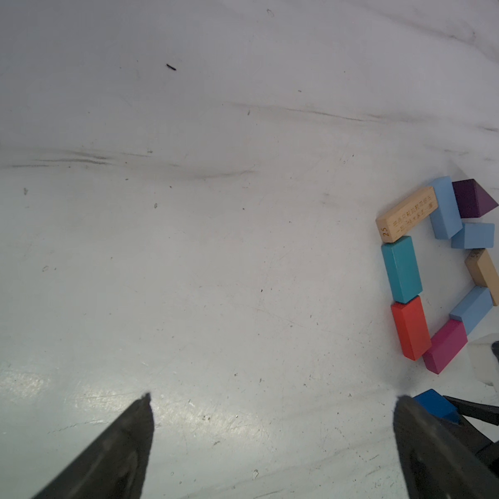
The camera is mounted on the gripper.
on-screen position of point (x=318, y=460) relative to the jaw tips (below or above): below
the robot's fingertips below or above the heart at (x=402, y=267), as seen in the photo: below
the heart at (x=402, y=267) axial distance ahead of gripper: 0.184 m
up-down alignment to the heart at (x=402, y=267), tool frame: down by 0.057 m
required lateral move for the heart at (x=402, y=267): right
